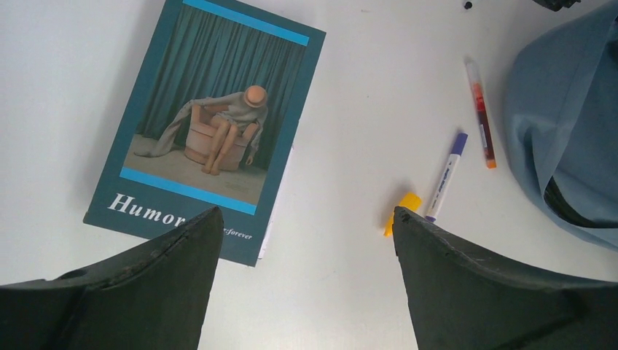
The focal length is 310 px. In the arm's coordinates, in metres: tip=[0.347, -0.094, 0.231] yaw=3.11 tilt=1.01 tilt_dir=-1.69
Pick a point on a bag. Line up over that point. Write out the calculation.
Bag: pixel (560, 102)
Going straight down, the gripper lands at: (285, 215)
Error right in the image ≈ 0.293 m
Error up in the image ≈ 0.118 m
Image right, in the arm's axes = (cos(yaw), sin(yaw)) = (cos(3.11), sin(3.11)) = (-1.000, 0.032)
Image up, in the arm's axes = (-sin(yaw), cos(yaw)) = (-0.032, -1.000)
Move = error right * image right + error up * image up = 0.293 * (-1.000, 0.032) + 0.118 * (-0.032, -1.000) = (-0.297, -0.109) m
Goal = tip + move = (0.347, -0.094) + (-0.297, -0.109) = (0.050, -0.203) m
Length of the move = sqrt((-0.297)^2 + (-0.109)^2) = 0.316 m
Lined up already (within 0.02 m)? 0.316 >= 0.02, so no
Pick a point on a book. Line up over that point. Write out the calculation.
Book: pixel (198, 156)
Going straight down, the gripper lands at: (285, 215)
Error right in the image ≈ -0.093 m
Error up in the image ≈ 0.062 m
Image right, in the arm's axes = (cos(yaw), sin(yaw)) = (cos(3.11), sin(3.11)) = (-1.000, 0.032)
Image up, in the arm's axes = (-sin(yaw), cos(yaw)) = (-0.032, -1.000)
Move = error right * image right + error up * image up = -0.093 * (-1.000, 0.032) + 0.062 * (-0.032, -1.000) = (0.091, -0.065) m
Goal = tip + move = (0.347, -0.094) + (0.091, -0.065) = (0.438, -0.159) m
Length of the move = sqrt(0.091^2 + (-0.065)^2) = 0.112 m
Lined up already (within 0.02 m)? 0.112 >= 0.02, so no
